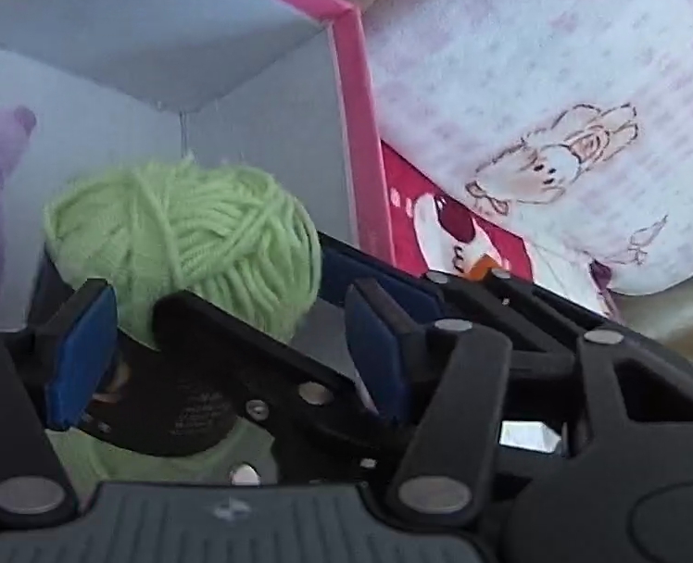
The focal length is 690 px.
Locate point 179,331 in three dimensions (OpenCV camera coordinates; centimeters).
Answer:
(-3.8, 1.2, 15.7)

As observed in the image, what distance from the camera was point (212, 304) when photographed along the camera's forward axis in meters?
0.162

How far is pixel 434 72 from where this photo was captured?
1.217 feet

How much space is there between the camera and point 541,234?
56.7cm

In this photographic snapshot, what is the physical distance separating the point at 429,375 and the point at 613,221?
522 millimetres

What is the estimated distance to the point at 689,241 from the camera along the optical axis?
0.659m

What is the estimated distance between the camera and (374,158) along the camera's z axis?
0.755ft

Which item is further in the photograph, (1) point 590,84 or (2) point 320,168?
(1) point 590,84

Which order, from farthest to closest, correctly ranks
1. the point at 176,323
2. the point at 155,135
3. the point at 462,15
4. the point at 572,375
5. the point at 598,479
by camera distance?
the point at 462,15, the point at 155,135, the point at 176,323, the point at 572,375, the point at 598,479

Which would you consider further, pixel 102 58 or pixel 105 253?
pixel 102 58

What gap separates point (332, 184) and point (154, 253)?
0.096 meters

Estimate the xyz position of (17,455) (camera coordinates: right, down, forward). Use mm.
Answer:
(-34, 20, 67)

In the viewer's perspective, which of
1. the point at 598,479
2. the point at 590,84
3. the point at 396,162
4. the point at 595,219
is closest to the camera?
the point at 598,479

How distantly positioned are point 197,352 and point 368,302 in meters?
0.044

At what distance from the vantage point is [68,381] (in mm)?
104

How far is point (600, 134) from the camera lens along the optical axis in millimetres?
459

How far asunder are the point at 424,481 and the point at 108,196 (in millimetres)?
122

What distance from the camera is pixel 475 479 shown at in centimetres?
7.0

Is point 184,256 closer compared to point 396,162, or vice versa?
point 184,256

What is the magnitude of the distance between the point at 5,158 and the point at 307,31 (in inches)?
4.86

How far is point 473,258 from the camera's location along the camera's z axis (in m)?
0.492

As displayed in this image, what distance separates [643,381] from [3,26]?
24.6 centimetres

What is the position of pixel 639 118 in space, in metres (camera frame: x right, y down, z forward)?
(0.214, -0.105, 0.457)
